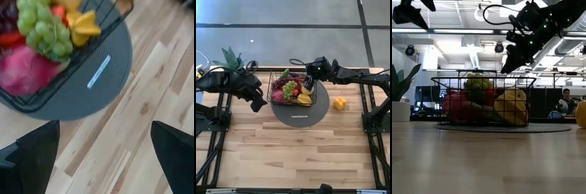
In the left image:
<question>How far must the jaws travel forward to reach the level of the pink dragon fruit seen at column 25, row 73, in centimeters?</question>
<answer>The pink dragon fruit seen at column 25, row 73: 17.0 cm.</answer>
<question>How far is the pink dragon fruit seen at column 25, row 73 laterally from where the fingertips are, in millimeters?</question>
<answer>117 mm left to line up with the pink dragon fruit seen at column 25, row 73.</answer>
